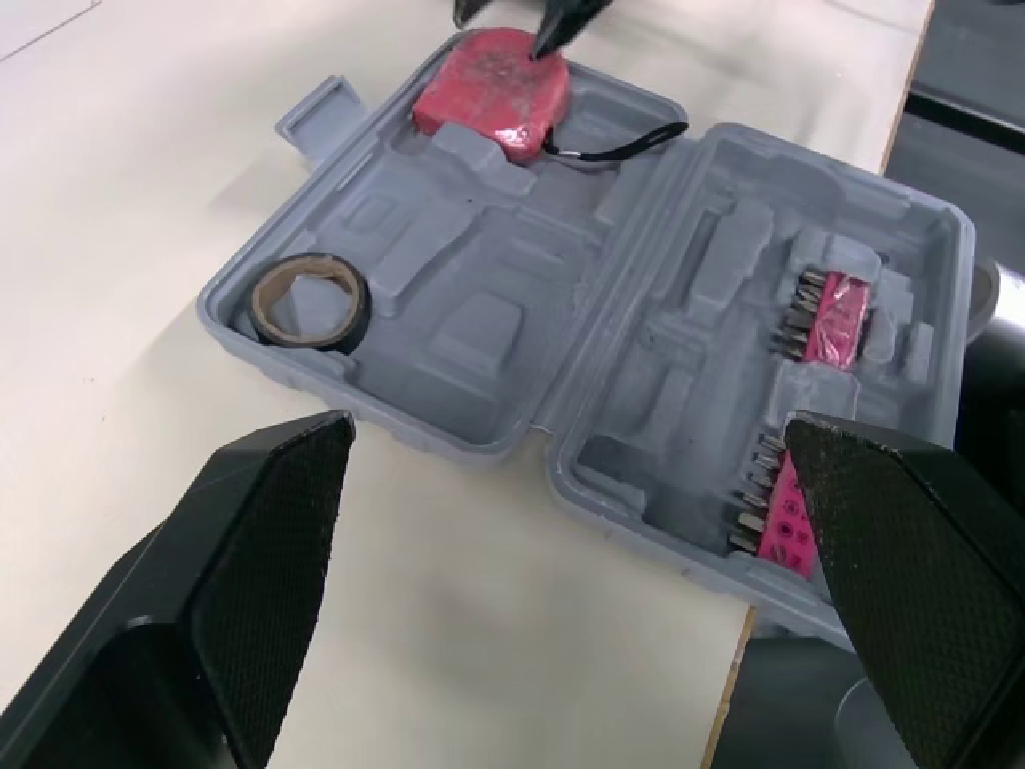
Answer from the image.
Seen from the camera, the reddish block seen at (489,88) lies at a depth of 276 mm.
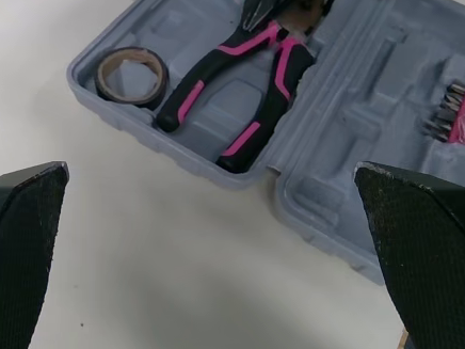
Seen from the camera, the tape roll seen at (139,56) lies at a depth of 249 mm.
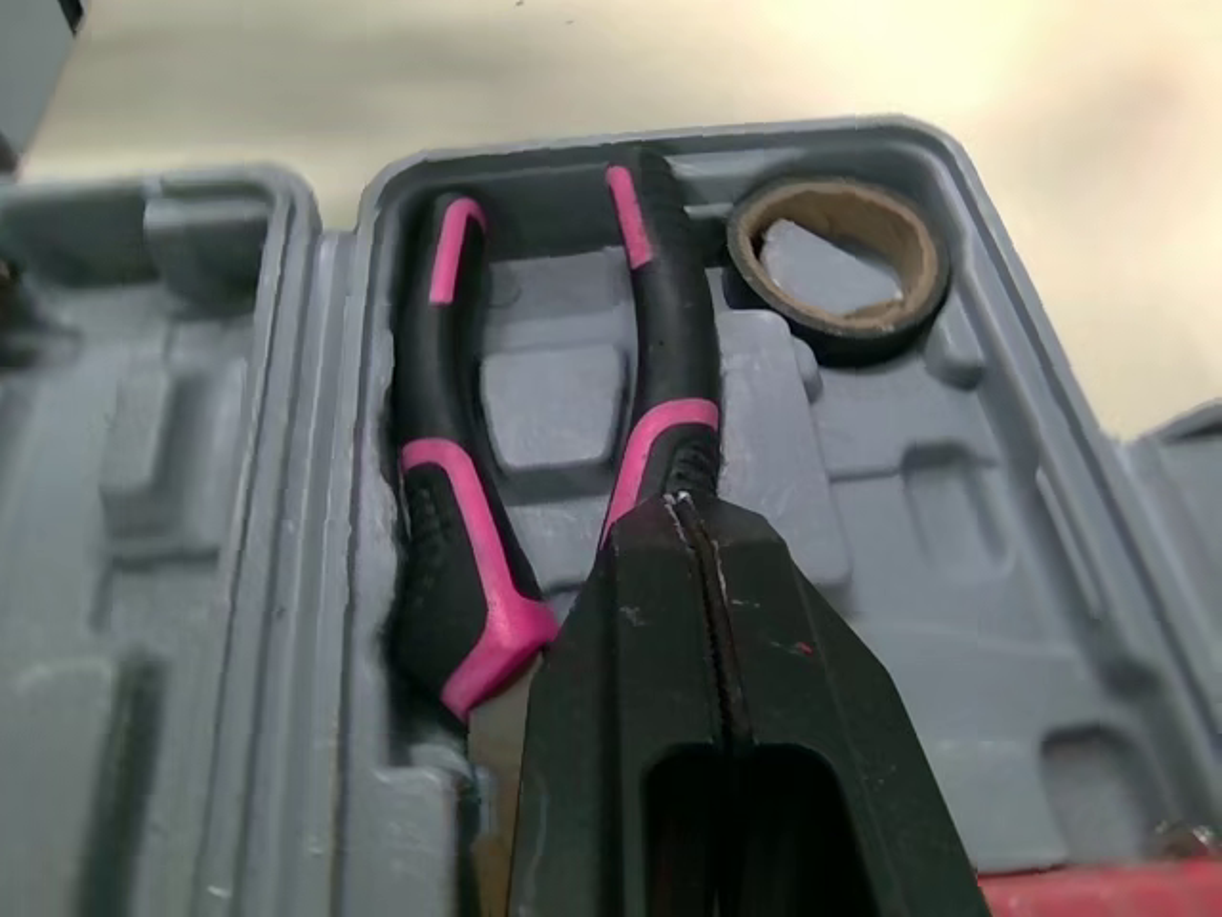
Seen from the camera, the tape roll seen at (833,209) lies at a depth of 148 mm.
